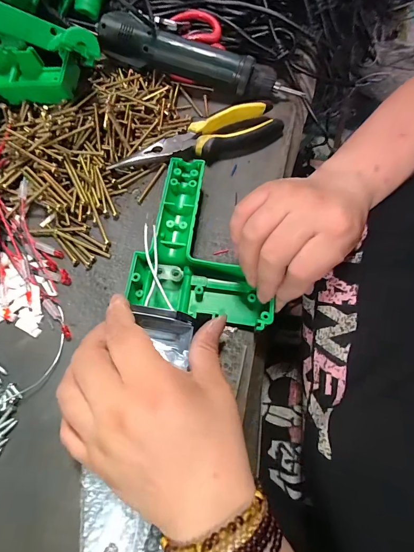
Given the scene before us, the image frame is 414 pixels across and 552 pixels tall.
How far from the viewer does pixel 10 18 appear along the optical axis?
30.6cm

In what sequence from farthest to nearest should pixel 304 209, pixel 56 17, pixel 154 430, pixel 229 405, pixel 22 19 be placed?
pixel 56 17
pixel 22 19
pixel 304 209
pixel 229 405
pixel 154 430

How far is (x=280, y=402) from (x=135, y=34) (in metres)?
0.422

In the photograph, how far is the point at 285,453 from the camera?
0.910 feet

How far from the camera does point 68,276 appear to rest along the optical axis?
11.03 inches

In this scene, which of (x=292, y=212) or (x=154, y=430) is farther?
(x=292, y=212)

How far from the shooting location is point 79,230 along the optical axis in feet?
0.971

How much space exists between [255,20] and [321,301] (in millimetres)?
387

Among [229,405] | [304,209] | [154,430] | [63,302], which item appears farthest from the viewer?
[63,302]

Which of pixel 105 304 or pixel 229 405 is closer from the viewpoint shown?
pixel 229 405

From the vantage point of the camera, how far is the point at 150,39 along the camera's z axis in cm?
35.1

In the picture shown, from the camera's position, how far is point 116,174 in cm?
32.4

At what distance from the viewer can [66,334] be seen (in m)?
0.261

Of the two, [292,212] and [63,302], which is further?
[63,302]

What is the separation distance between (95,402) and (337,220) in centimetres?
18.4

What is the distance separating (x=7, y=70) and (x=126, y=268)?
0.260 metres

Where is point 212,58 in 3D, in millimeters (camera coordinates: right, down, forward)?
(6, -250, 353)

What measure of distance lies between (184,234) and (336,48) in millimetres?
393

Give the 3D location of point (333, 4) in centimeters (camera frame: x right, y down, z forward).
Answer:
(17.0, -36.7, 41.6)

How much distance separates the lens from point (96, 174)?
307 mm

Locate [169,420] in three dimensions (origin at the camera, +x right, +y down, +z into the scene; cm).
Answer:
(-1.9, 7.3, 16.6)

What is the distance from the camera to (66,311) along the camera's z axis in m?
0.269

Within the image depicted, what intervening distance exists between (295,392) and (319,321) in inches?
3.25
